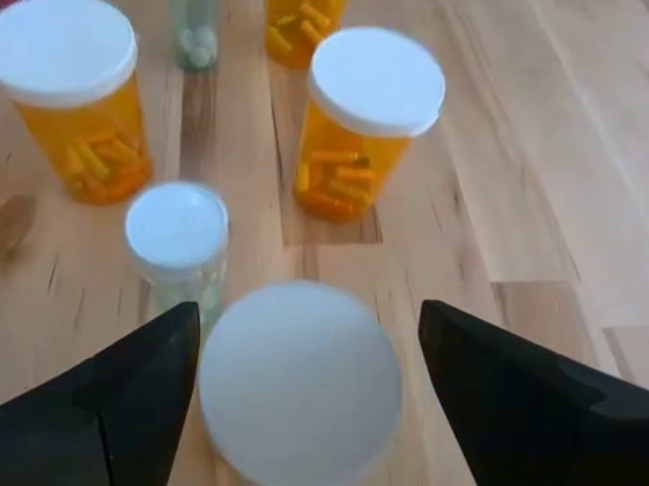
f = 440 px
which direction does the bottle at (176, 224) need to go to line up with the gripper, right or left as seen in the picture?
right
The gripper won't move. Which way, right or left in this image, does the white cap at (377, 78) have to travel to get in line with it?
left
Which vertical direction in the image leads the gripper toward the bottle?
up
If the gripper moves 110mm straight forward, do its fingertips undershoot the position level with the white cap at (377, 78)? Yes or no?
no
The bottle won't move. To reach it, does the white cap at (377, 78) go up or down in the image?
down
